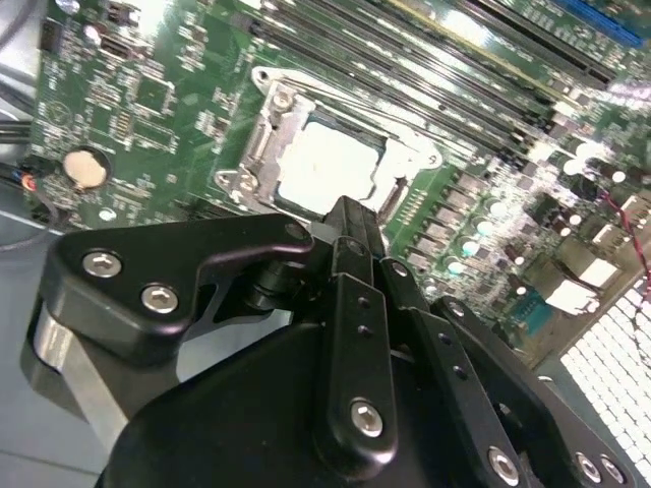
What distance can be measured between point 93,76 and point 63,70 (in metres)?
0.01

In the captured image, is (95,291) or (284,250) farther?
(284,250)

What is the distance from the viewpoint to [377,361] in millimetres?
76

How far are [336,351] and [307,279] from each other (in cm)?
4.0

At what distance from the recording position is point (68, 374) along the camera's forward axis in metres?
0.07

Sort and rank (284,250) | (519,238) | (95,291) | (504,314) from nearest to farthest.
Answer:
1. (95,291)
2. (284,250)
3. (519,238)
4. (504,314)

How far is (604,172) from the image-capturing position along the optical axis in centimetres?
21.2

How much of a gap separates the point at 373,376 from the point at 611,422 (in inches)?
7.45

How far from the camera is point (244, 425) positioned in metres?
0.06

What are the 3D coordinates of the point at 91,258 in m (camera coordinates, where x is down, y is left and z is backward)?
(0.003, 0.041, -0.069)

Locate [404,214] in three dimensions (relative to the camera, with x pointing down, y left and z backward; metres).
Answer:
(-0.016, -0.045, -0.227)

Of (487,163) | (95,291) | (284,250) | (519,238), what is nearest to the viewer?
(95,291)

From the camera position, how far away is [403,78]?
0.626 feet

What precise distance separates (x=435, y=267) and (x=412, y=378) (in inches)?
6.53

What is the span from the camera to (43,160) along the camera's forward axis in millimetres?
208

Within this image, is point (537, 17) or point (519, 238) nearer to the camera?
point (537, 17)

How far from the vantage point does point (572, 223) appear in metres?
0.22

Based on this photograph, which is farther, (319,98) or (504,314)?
(504,314)

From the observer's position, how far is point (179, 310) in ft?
0.23

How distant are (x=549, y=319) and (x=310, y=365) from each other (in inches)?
8.72

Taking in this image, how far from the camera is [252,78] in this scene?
190 mm

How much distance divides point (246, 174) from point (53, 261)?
0.15m

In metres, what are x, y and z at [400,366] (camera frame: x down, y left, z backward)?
(0.028, -0.017, -0.090)
